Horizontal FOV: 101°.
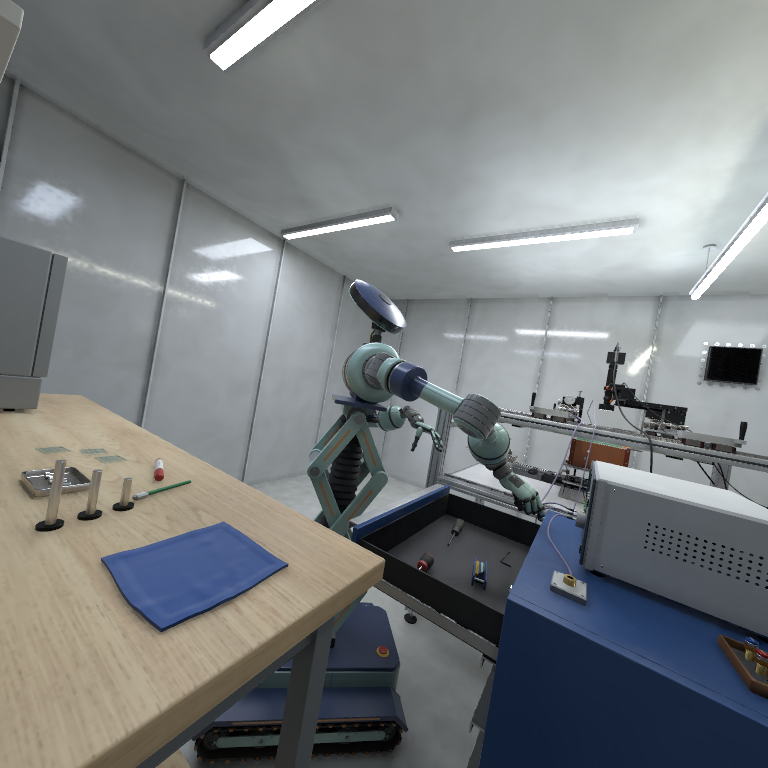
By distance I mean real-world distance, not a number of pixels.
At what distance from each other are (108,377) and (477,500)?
2778mm

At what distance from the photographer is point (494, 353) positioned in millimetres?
3614

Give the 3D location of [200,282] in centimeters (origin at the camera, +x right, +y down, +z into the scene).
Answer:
(-144.7, -80.0, 247.7)

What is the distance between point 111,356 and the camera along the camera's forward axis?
6.851 feet

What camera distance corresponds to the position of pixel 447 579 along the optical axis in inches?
32.77

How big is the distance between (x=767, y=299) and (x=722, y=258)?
59.73 inches

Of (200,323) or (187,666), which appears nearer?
(187,666)

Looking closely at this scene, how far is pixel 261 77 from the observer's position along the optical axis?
136.4 cm

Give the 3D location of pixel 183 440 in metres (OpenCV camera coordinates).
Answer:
(-1.618, 0.456, 2.534)

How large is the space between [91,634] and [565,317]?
12.387ft

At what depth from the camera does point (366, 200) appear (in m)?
2.150

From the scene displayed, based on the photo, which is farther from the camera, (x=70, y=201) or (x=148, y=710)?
(x=70, y=201)

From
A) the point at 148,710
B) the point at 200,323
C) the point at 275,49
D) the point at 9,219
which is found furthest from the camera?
the point at 200,323

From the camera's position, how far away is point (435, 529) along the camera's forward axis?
1129mm

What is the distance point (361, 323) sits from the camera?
418.3 cm

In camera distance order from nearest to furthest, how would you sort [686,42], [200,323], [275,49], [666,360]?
[686,42]
[275,49]
[200,323]
[666,360]

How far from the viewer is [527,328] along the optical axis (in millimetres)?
3446

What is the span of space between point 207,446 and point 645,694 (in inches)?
115.84

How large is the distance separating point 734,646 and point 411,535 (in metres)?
0.720

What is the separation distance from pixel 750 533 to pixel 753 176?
181.6cm

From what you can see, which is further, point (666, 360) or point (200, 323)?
point (666, 360)

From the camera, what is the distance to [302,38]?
1176 mm

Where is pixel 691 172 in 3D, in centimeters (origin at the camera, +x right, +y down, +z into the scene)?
(144.4, -99.3, 147.6)
